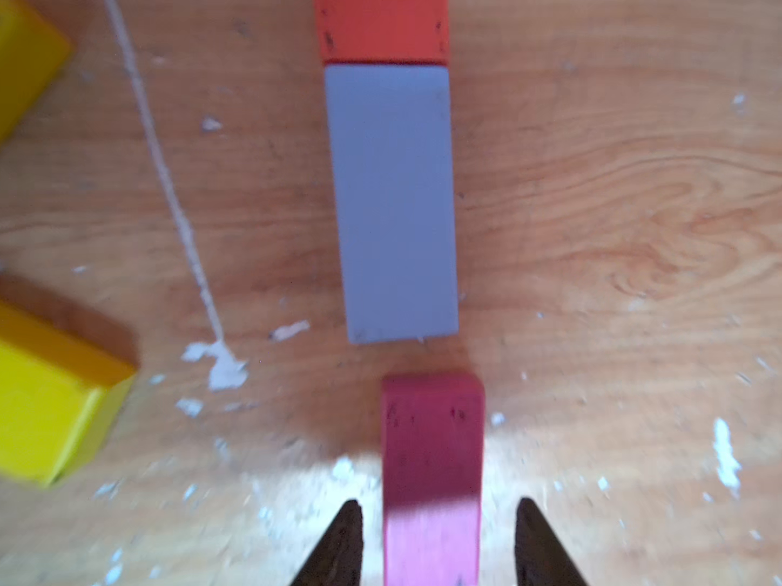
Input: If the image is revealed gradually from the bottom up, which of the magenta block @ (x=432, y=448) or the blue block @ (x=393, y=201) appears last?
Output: The blue block.
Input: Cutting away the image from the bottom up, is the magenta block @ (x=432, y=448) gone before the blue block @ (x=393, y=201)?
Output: Yes.
